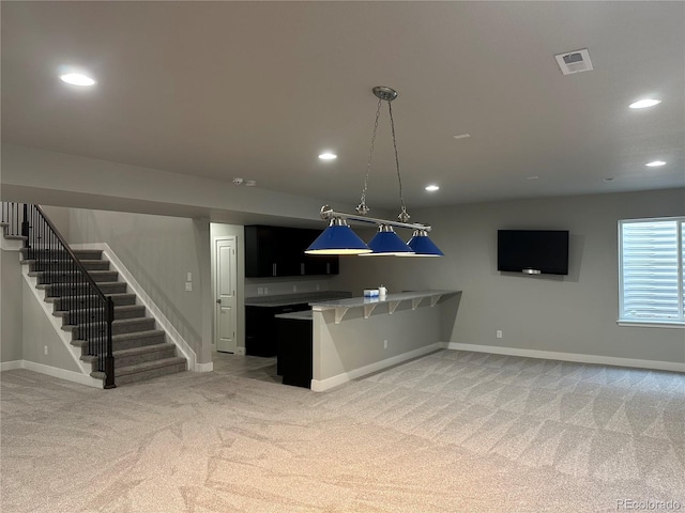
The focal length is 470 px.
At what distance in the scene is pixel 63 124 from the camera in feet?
11.3

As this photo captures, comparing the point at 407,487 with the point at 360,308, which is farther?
the point at 360,308

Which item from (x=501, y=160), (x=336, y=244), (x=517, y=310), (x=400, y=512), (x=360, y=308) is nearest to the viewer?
(x=400, y=512)

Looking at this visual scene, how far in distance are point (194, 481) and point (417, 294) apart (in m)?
4.94

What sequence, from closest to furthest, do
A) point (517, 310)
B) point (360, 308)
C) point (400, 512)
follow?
point (400, 512), point (360, 308), point (517, 310)

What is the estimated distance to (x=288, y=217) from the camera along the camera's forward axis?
6797 millimetres

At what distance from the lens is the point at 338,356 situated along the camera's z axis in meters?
5.83

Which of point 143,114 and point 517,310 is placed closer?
point 143,114

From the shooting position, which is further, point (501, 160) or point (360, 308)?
point (360, 308)

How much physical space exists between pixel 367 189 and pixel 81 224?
5.73m

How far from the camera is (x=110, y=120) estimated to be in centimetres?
337

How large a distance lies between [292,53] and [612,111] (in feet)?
7.62

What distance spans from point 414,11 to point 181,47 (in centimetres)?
113

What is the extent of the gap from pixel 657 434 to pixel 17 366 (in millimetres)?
8048

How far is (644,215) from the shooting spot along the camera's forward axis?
6.71 m

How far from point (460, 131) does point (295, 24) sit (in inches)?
80.1

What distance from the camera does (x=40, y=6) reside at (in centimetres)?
190

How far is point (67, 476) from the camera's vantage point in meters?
3.32

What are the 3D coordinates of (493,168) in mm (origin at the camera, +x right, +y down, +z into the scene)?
(1656, -965, 5105)

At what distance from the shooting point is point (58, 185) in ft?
14.0

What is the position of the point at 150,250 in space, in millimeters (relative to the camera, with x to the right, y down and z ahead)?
(-3072, -94, 7469)

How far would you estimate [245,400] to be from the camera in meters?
5.15

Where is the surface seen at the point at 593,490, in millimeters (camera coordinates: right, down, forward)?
(1657, 1544, 3084)
